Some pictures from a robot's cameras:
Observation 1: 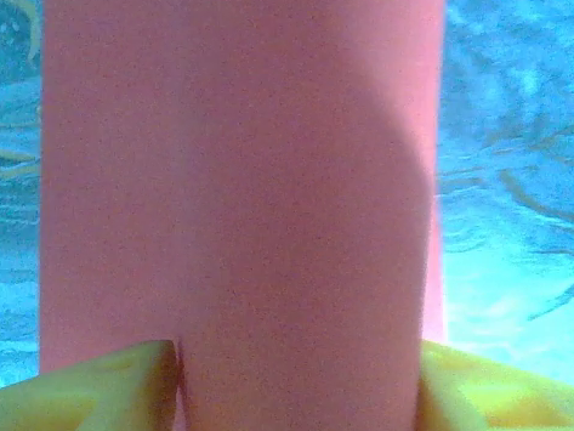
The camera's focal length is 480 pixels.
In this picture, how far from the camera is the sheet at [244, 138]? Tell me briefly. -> Depth: 6.5 cm.
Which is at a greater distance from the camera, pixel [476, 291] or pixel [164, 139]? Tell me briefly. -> Pixel [476, 291] is farther.
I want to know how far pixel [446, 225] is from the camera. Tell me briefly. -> The camera is 14.2 cm from pixel [446, 225].
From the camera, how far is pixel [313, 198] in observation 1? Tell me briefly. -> It's about 6.4 cm away.
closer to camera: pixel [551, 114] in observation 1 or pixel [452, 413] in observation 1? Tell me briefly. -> That's pixel [452, 413] in observation 1.
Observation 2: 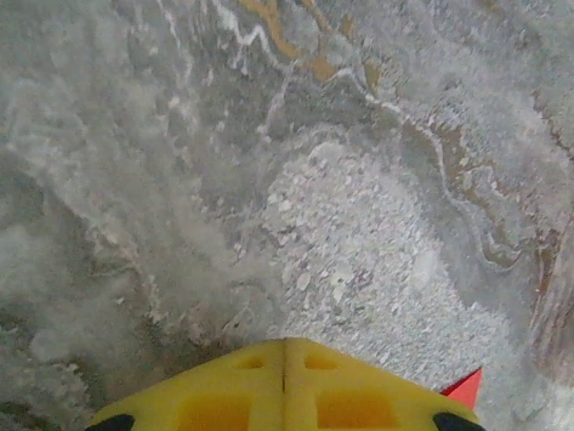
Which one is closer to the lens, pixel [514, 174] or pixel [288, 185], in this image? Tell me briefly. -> pixel [288, 185]
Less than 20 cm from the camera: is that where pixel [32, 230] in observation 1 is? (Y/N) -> Y.
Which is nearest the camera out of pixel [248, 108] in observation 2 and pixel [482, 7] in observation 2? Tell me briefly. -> Pixel [248, 108] in observation 2, I think.
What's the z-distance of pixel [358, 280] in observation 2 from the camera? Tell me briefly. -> I'd estimate 11.8 cm.
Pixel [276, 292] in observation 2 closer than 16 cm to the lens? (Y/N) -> Y.
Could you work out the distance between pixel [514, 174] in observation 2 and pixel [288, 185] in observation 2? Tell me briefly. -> About 10.0 cm apart.
